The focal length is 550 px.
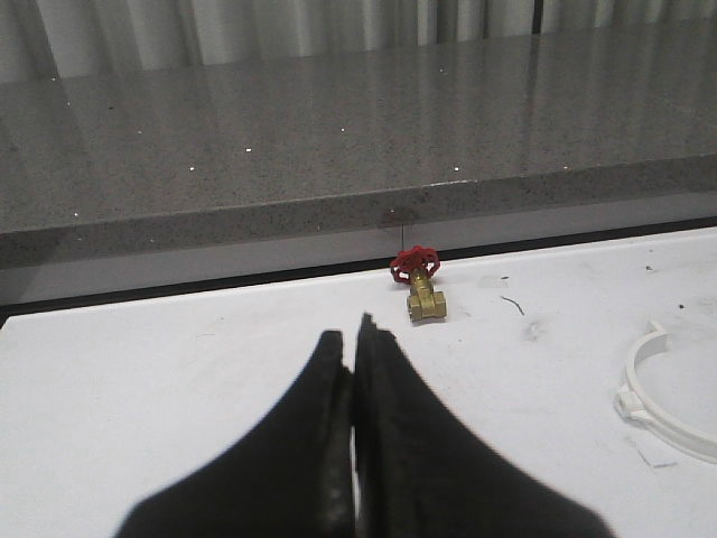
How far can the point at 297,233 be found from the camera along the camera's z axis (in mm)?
574

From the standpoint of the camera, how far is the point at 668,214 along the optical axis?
62.6 cm

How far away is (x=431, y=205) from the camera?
22.62 inches

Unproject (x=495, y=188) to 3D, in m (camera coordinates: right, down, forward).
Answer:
(0.141, -0.057, 0.571)

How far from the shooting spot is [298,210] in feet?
1.832

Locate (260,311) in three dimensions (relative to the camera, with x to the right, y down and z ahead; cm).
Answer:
(-10.0, 6.8, 55.6)

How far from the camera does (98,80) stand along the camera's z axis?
3.333 ft

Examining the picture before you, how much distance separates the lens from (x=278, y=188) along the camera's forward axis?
57.8 cm

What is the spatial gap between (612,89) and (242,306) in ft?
1.954

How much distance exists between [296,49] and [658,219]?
2.374 ft

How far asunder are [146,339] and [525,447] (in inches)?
13.92

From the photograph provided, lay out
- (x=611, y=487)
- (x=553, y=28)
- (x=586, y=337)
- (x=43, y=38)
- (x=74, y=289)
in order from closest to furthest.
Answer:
1. (x=611, y=487)
2. (x=586, y=337)
3. (x=74, y=289)
4. (x=43, y=38)
5. (x=553, y=28)

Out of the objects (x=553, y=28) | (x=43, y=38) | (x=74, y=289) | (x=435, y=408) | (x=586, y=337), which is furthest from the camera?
(x=553, y=28)

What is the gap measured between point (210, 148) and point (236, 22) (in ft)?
1.494

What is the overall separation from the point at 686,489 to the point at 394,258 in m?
0.337

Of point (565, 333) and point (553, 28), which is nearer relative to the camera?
point (565, 333)

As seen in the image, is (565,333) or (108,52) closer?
(565,333)

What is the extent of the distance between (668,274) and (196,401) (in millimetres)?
473

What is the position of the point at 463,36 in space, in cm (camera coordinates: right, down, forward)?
(20.6, -41.3, 109.8)

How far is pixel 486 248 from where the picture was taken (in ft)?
2.037

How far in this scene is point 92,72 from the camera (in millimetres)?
1054

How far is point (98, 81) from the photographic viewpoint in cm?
101.6

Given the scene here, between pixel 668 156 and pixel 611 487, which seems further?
pixel 668 156
